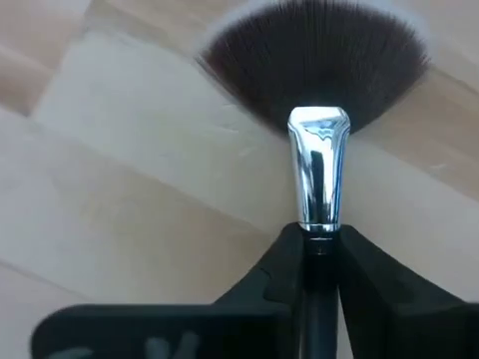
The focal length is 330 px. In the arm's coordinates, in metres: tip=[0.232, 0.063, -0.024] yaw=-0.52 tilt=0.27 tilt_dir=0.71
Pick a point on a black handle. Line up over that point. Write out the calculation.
Black handle: pixel (314, 239)
Going straight down, the gripper lands at: (318, 236)
Error right in the picture ≈ -0.004 m
Error up in the picture ≈ 0.003 m
Picture right, in the arm's axes = (cos(yaw), sin(yaw)) = (cos(-0.52), sin(-0.52)) = (0.868, -0.497)
Picture up, in the arm's axes = (-sin(yaw), cos(yaw)) = (0.497, 0.868)
Move = error right × picture right + error up × picture up = -0.004 × (0.868, -0.497) + 0.003 × (0.497, 0.868) = (-0.002, 0.005) m
Goal = tip + move = (0.232, 0.063) + (-0.002, 0.005) = (0.230, 0.068) m
Distance to move = √((-0.002)² + 0.005²) = 0.005 m
Lined up to begin with (within 0.02 m)? 0.005 < 0.02, so yes
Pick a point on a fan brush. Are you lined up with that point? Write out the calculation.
Fan brush: pixel (315, 60)
Going straight down, the gripper lands at: (318, 236)
Error right in the picture ≈ -0.004 m
Error up in the picture ≈ 0.054 m
Picture right, in the arm's axes = (cos(yaw), sin(yaw)) = (cos(-0.52), sin(-0.52)) = (0.868, -0.497)
Picture up, in the arm's axes = (-sin(yaw), cos(yaw)) = (0.497, 0.868)
Move = error right × picture right + error up × picture up = -0.004 × (0.868, -0.497) + 0.054 × (0.497, 0.868) = (0.023, 0.049) m
Goal = tip + move = (0.232, 0.063) + (0.023, 0.049) = (0.255, 0.112) m
Distance to move = √(0.023² + 0.049²) = 0.054 m
Lined up (within 0.02 m)? 0.054 ≥ 0.02, so no
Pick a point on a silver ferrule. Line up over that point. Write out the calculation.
Silver ferrule: pixel (317, 171)
Going straight down, the gripper lands at: (318, 236)
Error right in the picture ≈ -0.004 m
Error up in the picture ≈ 0.023 m
Picture right, in the arm's axes = (cos(yaw), sin(yaw)) = (cos(-0.52), sin(-0.52)) = (0.868, -0.497)
Picture up, in the arm's axes = (-sin(yaw), cos(yaw)) = (0.497, 0.868)
Move = error right × picture right + error up × picture up = -0.004 × (0.868, -0.497) + 0.023 × (0.497, 0.868) = (0.008, 0.022) m
Goal = tip + move = (0.232, 0.063) + (0.008, 0.022) = (0.240, 0.085) m
Distance to move = √(0.008² + 0.022²) = 0.023 m
Lined up to begin with (within 0.02 m)? 0.023 ≥ 0.02, so no
